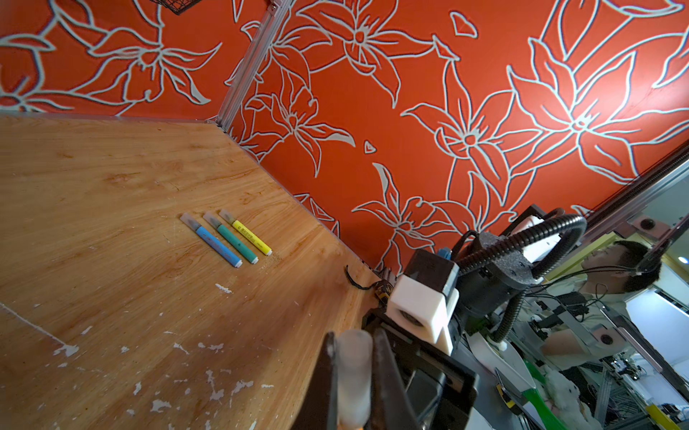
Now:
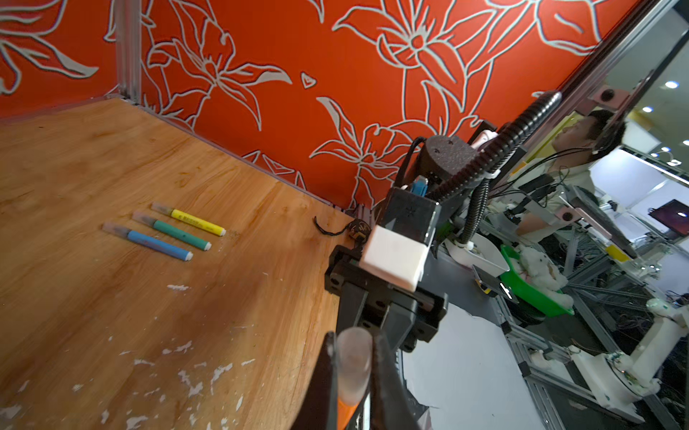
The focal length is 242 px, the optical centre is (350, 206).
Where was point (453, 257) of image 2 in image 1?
[473, 353]
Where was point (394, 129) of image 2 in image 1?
[436, 206]
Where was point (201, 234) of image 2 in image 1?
[252, 248]
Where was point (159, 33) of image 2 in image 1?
[263, 87]
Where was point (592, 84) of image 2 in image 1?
[631, 211]
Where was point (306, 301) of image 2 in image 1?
hidden
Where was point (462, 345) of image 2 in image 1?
out of view
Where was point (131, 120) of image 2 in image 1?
[219, 142]
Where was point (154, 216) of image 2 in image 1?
[220, 220]
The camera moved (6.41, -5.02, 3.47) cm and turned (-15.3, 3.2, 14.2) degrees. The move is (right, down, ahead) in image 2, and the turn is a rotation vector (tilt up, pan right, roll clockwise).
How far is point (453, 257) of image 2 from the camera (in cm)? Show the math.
In image 1: (473, 353)
Lens distortion: small, but non-square pixels can throw off triangulation
Depth by eye ≈ 86.7 cm
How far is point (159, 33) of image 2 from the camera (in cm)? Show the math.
In image 1: (263, 87)
Lens distortion: small, but non-square pixels can throw off triangulation
Depth by eye ≈ 61.1 cm
